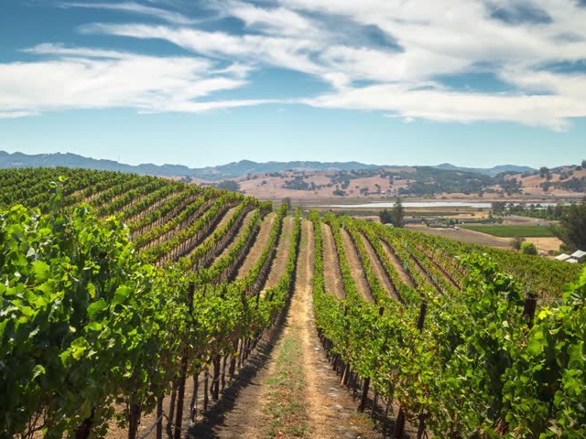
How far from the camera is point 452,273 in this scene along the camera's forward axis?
63.8 meters

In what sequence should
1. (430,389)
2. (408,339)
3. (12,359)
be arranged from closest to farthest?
(12,359) < (430,389) < (408,339)

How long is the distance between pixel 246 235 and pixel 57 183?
6277 cm

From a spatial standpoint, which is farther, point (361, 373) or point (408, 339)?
point (361, 373)

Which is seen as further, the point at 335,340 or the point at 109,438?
the point at 335,340

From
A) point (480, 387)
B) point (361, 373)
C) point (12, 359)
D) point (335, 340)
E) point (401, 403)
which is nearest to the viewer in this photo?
point (12, 359)

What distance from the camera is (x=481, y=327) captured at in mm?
6536

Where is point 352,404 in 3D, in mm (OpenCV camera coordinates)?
(2686, 8476, 21796)

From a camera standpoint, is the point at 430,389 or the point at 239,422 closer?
the point at 430,389

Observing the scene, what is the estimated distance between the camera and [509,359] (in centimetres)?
611

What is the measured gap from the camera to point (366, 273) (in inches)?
2322

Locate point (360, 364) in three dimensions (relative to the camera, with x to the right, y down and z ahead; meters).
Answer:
(2.70, 5.85, 19.23)

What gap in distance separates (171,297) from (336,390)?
13237 mm

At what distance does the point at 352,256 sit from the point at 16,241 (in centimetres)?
6680

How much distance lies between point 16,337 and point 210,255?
5717 centimetres

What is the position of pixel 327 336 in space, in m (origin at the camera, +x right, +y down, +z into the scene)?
(2.29, 7.85, 32.01)

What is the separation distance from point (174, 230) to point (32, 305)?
6468cm

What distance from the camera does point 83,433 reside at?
6.37 meters

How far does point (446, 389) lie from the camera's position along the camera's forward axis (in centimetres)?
782

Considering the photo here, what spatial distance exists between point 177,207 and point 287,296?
35115 mm

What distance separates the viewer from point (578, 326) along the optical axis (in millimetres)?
4443

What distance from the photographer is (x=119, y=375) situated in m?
6.87

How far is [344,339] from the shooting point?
23.9 meters
